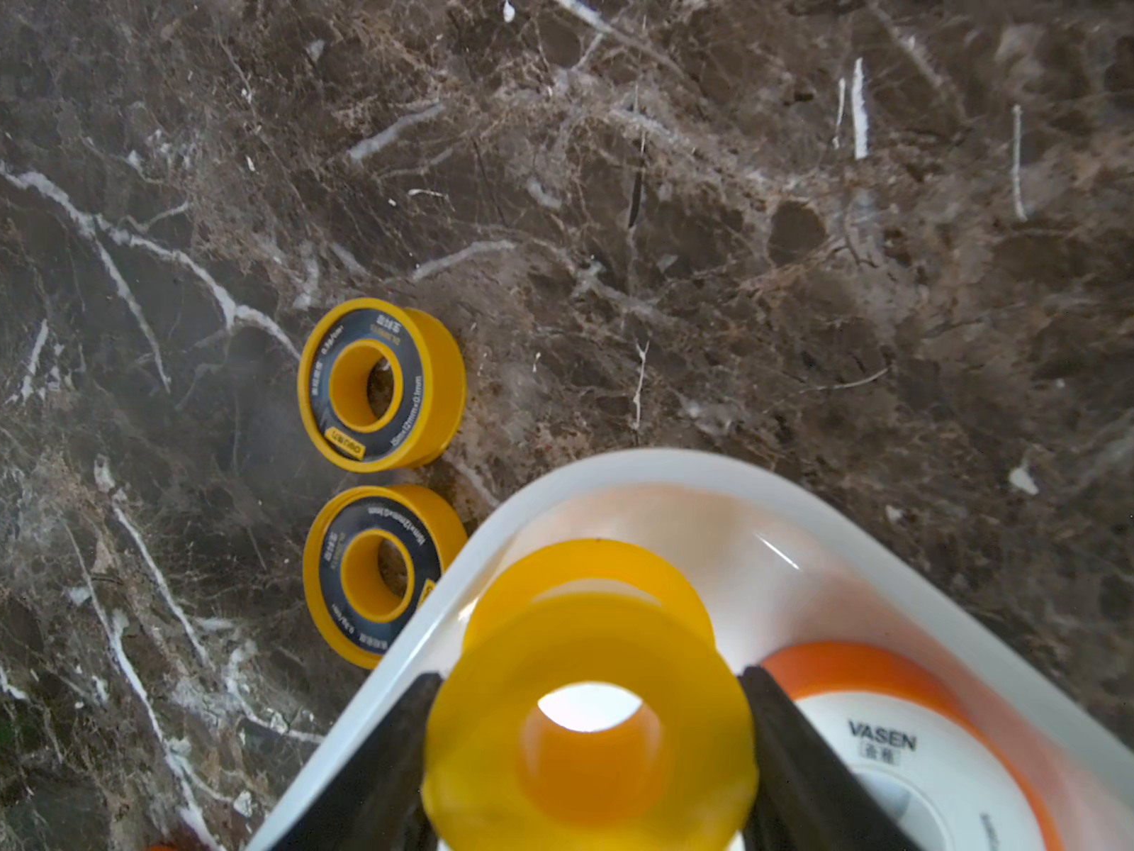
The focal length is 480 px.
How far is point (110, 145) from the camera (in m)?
0.220
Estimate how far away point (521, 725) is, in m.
0.077
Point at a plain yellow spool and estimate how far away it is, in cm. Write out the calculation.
Pixel: (486, 744)
Endpoints: (429, 722), (751, 722)
Size in the image = 751 − 429 = 322 px
Physical size ≈ 5.2 cm
Depth = focal length × physical size ÷ size in the image = 480 × 5.2 ÷ 322 = 7.8 cm
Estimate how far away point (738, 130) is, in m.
0.144
